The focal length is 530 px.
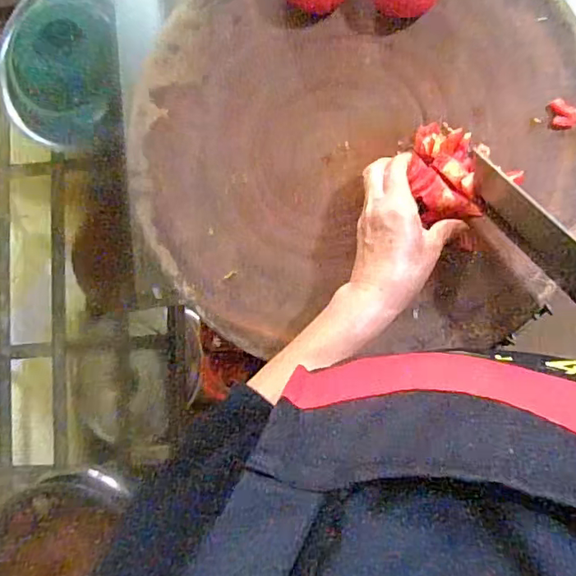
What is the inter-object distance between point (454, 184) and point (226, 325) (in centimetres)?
26.0

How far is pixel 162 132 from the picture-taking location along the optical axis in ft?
1.797

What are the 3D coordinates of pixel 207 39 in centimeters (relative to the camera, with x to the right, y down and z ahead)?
(-8.4, -26.0, 54.4)

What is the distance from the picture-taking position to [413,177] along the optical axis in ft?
1.613

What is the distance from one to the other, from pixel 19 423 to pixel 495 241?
1.050m

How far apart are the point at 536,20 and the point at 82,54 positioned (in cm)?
63.8

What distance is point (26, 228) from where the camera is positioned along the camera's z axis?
118.0 cm

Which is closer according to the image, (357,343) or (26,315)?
(357,343)

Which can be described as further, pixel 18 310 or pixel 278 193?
pixel 18 310

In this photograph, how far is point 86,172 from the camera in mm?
883

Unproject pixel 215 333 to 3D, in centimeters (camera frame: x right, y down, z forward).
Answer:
(-6.8, 4.2, 52.9)

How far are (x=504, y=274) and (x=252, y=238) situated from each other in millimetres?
248

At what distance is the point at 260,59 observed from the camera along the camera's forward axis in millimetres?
536

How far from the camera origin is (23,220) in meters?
1.171

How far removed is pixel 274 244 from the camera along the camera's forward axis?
53.4cm

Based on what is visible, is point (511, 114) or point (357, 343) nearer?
point (357, 343)

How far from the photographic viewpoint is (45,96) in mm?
818

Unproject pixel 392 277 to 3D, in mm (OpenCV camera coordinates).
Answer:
(86, -9, 428)

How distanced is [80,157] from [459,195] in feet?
2.085

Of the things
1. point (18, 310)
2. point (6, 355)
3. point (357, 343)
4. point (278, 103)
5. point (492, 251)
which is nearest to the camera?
point (357, 343)

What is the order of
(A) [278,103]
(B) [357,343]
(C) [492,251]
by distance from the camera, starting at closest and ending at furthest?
(B) [357,343]
(C) [492,251]
(A) [278,103]

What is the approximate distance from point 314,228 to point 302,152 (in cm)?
8.0

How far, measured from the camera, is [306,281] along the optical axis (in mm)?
529
